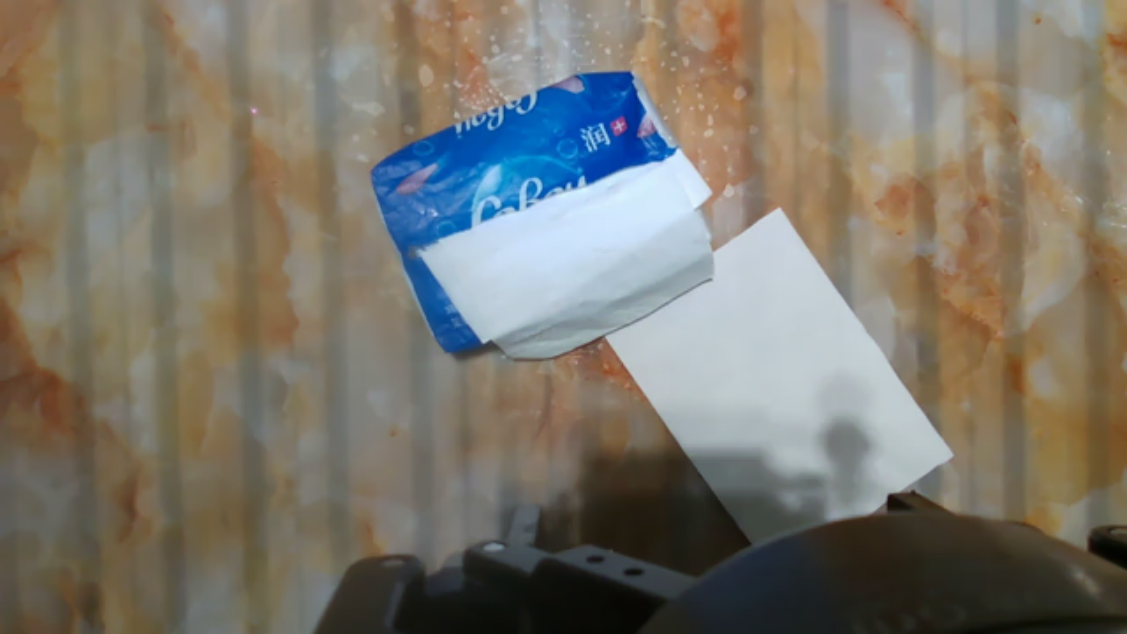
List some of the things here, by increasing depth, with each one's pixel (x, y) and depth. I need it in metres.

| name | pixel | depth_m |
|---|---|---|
| white paper sheet | [553, 277] | 0.381 |
| blue tissue pack | [578, 131] | 0.393 |
| white paper sheet | [765, 377] | 0.427 |

